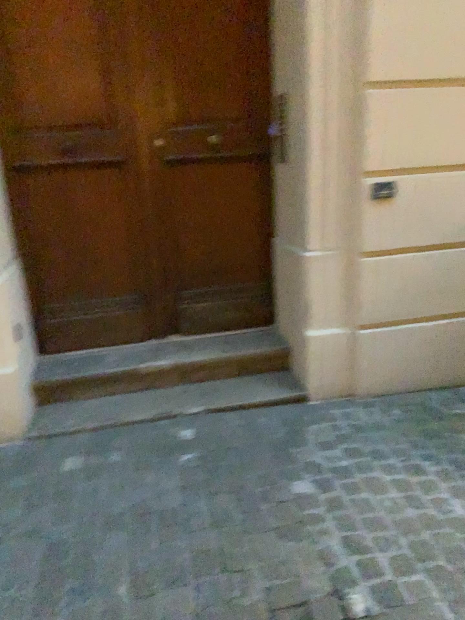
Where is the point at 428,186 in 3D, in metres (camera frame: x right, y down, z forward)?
(0.94, -0.56, 2.47)

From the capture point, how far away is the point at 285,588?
1.59m

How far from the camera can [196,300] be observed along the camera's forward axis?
3.01 m

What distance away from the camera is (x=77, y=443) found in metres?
2.35

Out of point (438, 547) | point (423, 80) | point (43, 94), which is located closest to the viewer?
point (438, 547)

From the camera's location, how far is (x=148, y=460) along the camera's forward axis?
7.27ft

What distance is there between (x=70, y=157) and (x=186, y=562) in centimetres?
198

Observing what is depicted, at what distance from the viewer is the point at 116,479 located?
6.88 ft

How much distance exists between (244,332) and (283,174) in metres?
0.93

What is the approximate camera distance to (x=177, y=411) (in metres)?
2.59

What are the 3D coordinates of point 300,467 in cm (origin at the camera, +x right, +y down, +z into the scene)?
(29, 69, 216)

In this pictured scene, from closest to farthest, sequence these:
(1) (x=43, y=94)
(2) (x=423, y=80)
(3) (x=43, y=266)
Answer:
(2) (x=423, y=80)
(1) (x=43, y=94)
(3) (x=43, y=266)

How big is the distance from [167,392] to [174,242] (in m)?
0.83

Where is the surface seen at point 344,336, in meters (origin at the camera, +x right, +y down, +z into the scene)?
(0.58, 0.17, 2.64)

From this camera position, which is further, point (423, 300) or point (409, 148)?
point (423, 300)

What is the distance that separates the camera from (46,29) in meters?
2.47

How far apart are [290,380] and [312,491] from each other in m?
0.87

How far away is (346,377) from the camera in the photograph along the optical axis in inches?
106

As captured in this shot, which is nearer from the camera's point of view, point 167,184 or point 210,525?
point 210,525

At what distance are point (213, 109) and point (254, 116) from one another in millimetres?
227

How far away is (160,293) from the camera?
296 centimetres

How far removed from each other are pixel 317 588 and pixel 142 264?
6.11 ft

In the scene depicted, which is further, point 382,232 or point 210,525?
point 382,232
